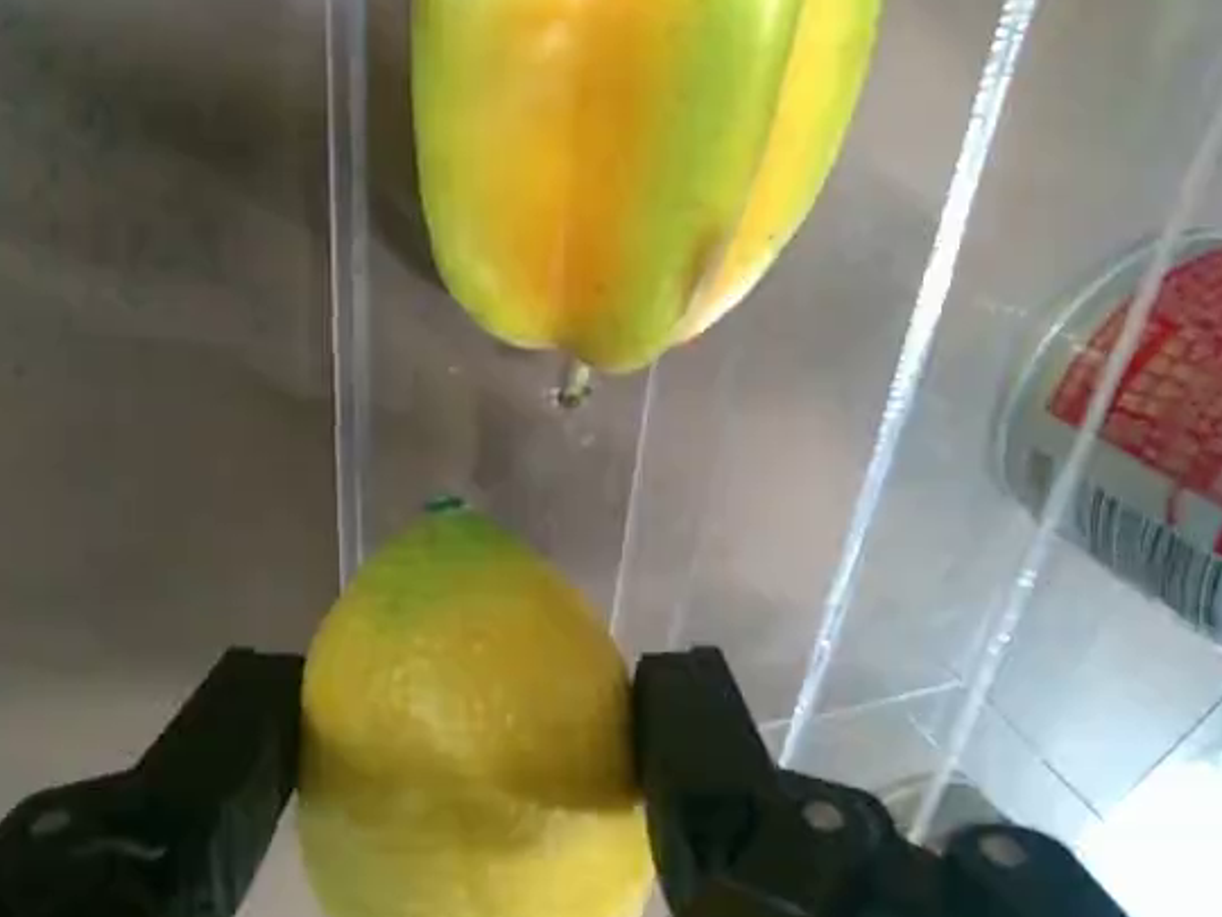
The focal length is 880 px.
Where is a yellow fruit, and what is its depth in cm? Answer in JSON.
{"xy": [467, 780], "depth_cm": 11.6}
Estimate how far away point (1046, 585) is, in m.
0.31
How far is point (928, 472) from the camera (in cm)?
25.6
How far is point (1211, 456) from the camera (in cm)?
10.9
